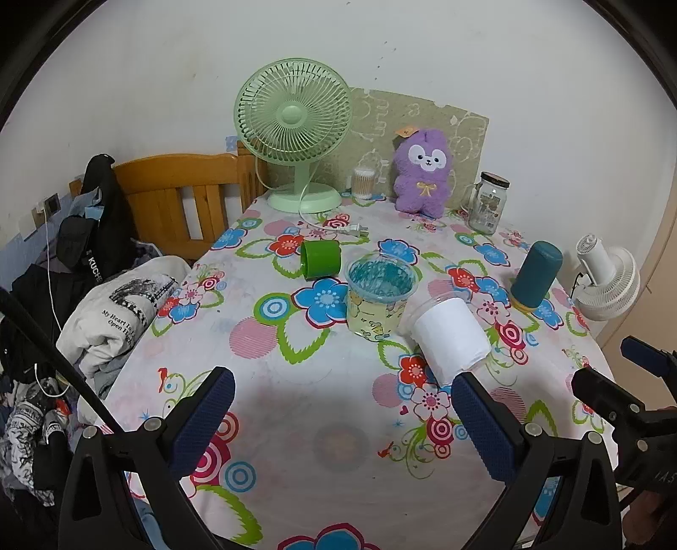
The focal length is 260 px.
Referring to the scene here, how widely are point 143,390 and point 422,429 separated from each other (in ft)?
0.93

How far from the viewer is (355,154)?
593 millimetres

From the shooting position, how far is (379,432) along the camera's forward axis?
20.6 cm

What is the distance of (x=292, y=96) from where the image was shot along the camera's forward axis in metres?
0.34

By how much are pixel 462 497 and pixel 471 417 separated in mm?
150

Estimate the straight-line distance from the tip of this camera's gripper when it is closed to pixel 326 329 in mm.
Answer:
165

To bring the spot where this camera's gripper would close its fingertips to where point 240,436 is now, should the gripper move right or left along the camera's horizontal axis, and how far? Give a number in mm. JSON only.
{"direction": "left", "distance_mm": 87}

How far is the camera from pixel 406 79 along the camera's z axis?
448 mm

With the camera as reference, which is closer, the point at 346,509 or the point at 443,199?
the point at 346,509

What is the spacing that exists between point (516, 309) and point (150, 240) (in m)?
1.08

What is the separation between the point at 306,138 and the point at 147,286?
1.460 ft

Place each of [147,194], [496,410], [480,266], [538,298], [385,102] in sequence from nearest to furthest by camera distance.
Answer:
[496,410]
[538,298]
[480,266]
[385,102]
[147,194]

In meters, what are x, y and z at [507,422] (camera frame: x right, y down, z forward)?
(0.056, 0.043, 0.067)

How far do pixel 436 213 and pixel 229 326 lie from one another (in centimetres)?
51.0

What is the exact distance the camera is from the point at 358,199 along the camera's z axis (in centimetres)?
61.8

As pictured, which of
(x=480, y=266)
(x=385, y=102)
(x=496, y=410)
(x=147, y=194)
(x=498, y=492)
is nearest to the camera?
(x=496, y=410)

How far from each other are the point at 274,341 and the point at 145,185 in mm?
772

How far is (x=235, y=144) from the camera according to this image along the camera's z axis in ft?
1.89

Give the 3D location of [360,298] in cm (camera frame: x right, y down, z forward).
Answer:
(1.9, 0.3, 25.2)

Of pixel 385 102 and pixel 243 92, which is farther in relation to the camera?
pixel 385 102

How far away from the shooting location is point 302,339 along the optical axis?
282 mm

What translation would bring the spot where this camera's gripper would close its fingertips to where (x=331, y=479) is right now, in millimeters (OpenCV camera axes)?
(-7, 113, 40)

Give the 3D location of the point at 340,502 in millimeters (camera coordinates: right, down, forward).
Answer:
(0, 161, 155)

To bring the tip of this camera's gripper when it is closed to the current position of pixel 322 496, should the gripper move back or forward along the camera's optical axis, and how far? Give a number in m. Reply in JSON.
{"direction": "forward", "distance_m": 0.028}

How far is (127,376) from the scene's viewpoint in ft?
0.68

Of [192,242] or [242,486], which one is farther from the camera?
[192,242]

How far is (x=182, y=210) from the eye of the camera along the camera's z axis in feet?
2.30
